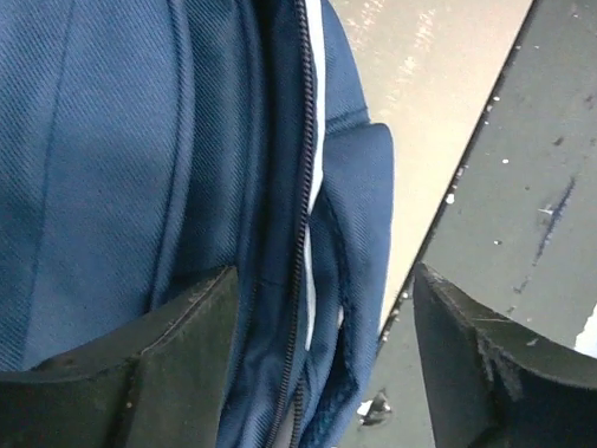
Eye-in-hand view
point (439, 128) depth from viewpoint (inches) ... 8
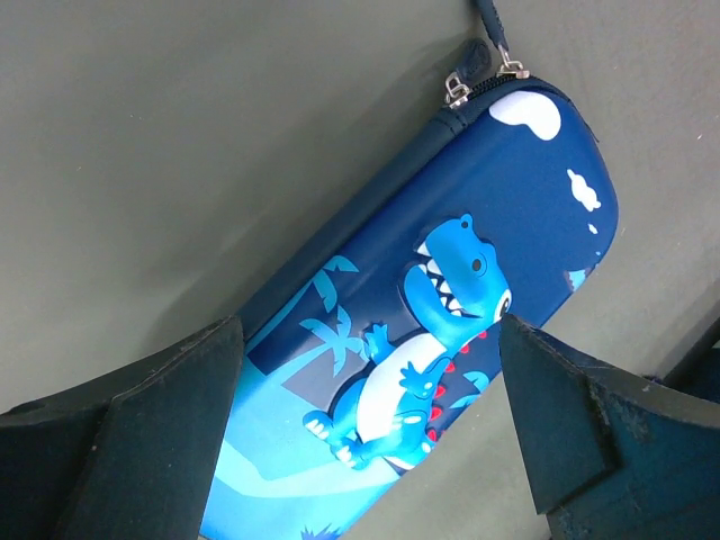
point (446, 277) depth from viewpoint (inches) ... 6
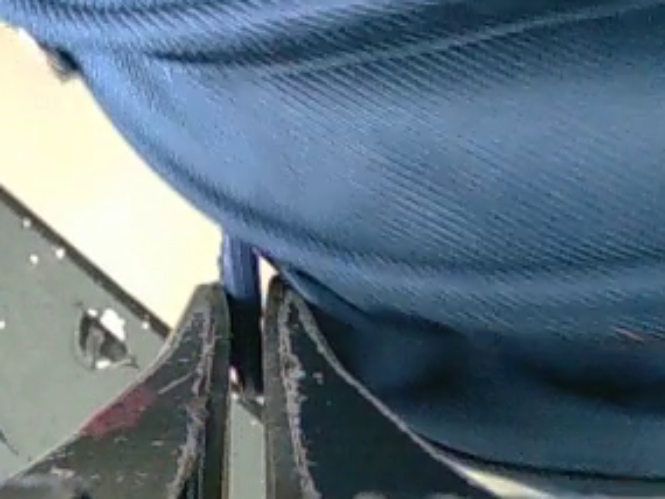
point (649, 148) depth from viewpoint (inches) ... 4
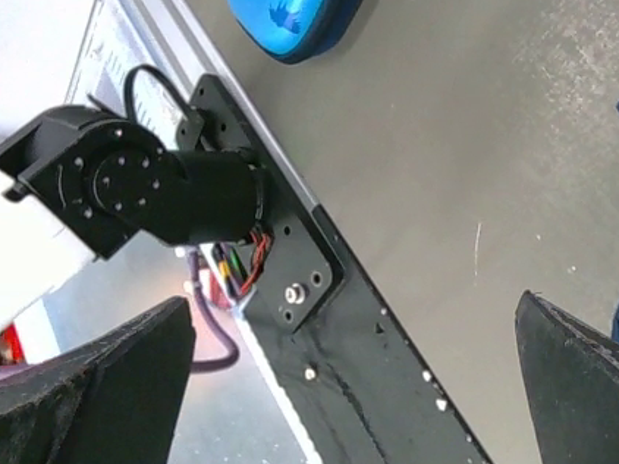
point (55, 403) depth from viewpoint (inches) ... 3
